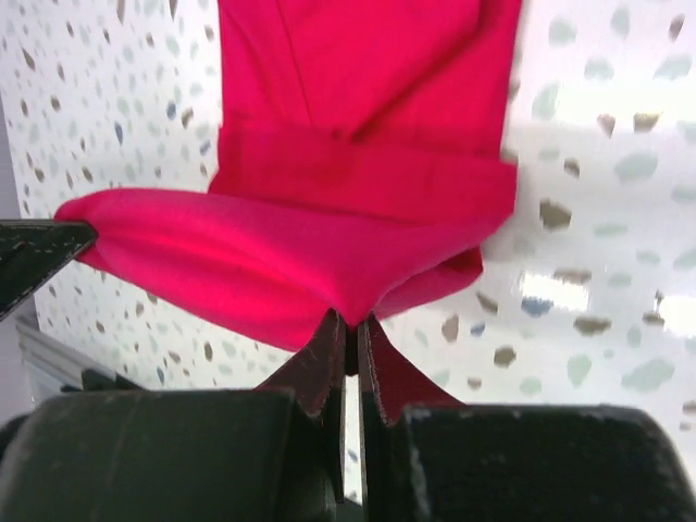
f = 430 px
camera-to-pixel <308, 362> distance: 94 millimetres
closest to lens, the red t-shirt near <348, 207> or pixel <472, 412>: pixel <472, 412>
